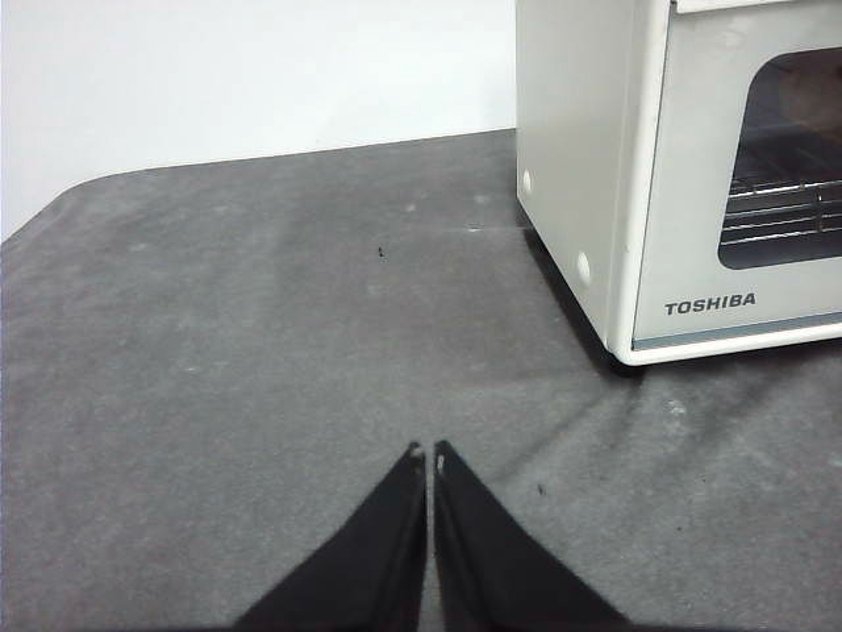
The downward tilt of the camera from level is 33 deg.
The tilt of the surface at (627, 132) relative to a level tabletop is 90 deg.
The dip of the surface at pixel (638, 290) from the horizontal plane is 89 deg.
